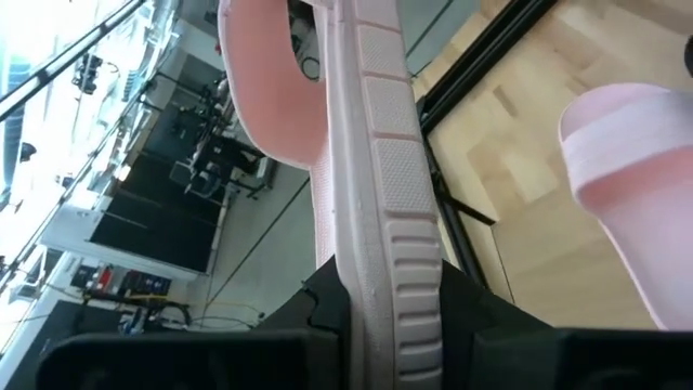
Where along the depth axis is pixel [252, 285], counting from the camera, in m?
3.694 m.
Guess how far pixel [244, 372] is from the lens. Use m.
0.036 m.
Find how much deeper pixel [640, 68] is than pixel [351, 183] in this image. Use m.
0.306 m.
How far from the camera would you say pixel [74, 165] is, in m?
4.105 m.
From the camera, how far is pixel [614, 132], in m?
0.287 m.
